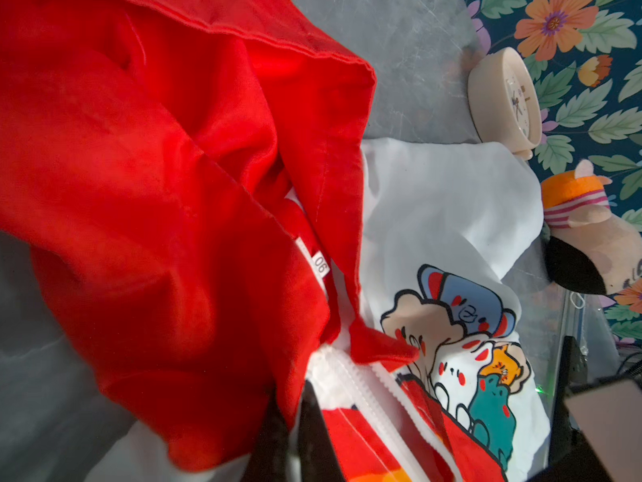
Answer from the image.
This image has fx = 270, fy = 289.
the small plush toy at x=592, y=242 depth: 40.7 centimetres
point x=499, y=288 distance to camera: 20.4 centimetres
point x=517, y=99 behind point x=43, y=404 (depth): 28.0 centimetres
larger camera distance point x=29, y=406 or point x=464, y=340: point x=464, y=340
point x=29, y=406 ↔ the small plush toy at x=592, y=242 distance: 57.8 centimetres
